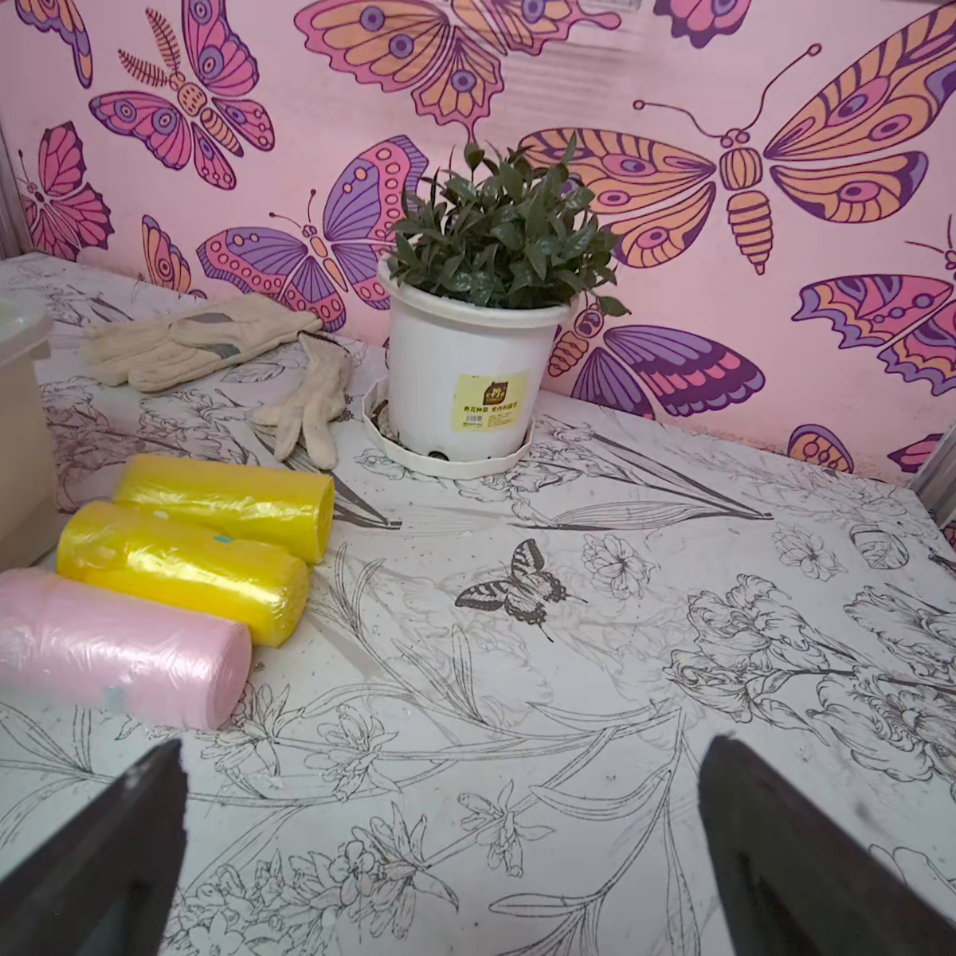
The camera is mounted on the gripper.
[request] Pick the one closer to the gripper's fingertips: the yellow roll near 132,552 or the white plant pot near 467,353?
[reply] yellow roll
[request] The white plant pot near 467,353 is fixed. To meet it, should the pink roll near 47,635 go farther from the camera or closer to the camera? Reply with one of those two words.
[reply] farther
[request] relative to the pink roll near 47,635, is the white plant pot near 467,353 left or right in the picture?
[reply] right
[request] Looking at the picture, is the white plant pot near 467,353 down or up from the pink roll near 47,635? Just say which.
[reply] up
